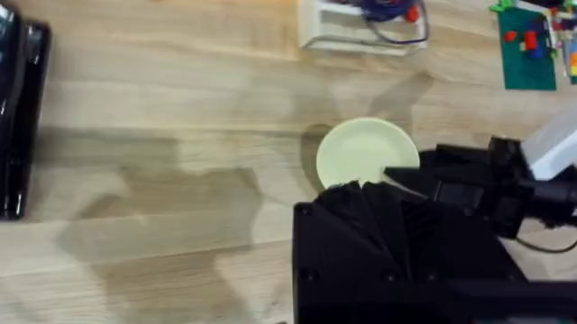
Estimate how far from the lens the spot at column 173, row 149 is.
=> About 14.3 inches.
Where along the depth axis is the spot at column 508, row 216, counting from the camera?
=> About 13.5 inches.
How far into the scene is the spot at column 17, row 262, counting from the camera?
=> About 12.0 inches.
Tell me if the spot at column 268, row 139 is farther away than the spot at column 86, row 116. Reply YES or NO.
=> YES.
Tell me how far into the scene the spot at column 195, row 89 sits, measured from the camera.
=> About 14.8 inches.
